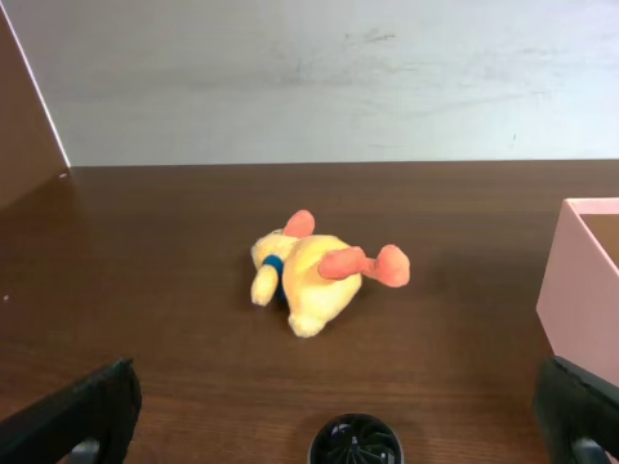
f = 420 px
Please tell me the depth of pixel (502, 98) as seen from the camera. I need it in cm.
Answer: 53.1 cm
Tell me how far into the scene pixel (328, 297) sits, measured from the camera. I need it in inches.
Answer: 12.5 in
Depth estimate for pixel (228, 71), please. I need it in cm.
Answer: 58.4 cm
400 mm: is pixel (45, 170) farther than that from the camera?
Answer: yes
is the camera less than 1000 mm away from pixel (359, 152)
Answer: yes
